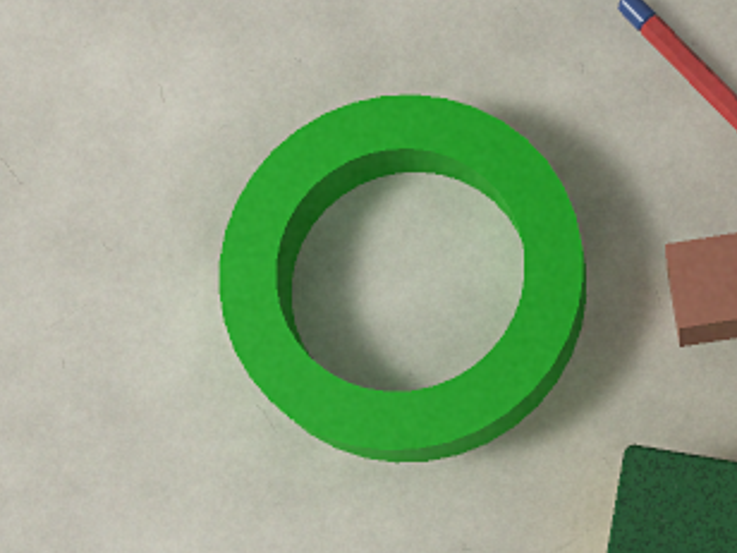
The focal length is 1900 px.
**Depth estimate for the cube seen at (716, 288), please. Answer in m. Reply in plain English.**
Its depth is about 0.557 m.

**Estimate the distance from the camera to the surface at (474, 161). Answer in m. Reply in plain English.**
It's 0.581 m away.

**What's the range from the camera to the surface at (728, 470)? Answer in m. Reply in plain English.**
It's about 0.534 m away.

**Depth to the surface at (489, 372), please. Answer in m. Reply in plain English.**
0.564 m, roughly.

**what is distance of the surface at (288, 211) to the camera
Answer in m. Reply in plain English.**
The surface at (288, 211) sits about 0.586 m away.

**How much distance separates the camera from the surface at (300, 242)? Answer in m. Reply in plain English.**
0.606 m or so.

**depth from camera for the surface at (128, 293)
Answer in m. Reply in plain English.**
It's roughly 0.614 m from the lens.

